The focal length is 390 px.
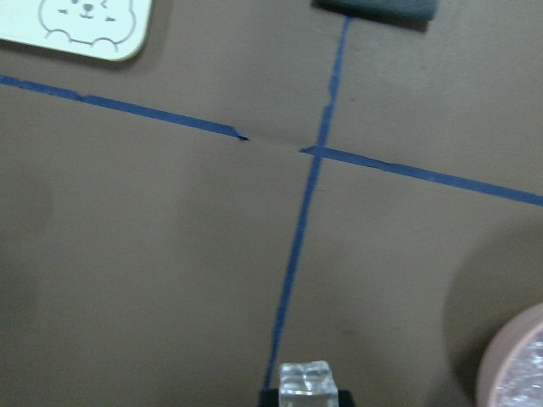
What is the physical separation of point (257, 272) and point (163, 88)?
0.714 ft

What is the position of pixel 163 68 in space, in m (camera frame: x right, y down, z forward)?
(-0.115, -0.142, 0.414)

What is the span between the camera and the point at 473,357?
379 millimetres

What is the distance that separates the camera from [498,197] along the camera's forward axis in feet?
1.230

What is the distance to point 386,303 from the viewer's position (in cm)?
39.0

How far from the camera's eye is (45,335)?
436mm

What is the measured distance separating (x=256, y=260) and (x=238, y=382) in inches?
5.11

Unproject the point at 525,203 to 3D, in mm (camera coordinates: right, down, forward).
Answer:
(240, 1, 372)

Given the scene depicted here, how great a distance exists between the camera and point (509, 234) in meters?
0.374

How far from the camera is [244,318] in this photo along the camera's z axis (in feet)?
1.338

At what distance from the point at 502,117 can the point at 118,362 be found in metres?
0.467

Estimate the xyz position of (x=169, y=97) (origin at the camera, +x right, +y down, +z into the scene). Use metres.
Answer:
(-0.109, -0.110, 0.414)

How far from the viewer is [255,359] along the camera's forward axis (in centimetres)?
40.7

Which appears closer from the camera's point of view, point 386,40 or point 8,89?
point 386,40

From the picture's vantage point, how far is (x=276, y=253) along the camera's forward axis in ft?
1.321

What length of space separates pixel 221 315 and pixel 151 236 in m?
0.112

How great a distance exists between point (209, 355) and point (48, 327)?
0.608 feet

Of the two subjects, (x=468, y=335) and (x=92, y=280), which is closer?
(x=468, y=335)

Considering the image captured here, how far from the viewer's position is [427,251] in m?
0.384

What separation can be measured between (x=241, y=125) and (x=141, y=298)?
214mm
